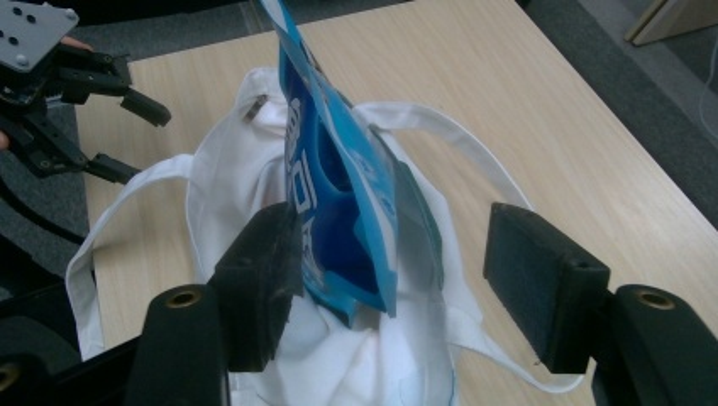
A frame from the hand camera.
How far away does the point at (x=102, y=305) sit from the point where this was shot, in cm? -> 31.8
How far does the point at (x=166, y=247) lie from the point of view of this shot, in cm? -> 34.5
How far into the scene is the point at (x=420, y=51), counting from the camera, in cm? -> 47.8
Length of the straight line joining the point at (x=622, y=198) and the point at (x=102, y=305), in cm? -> 52.7
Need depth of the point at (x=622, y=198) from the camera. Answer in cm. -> 40.1
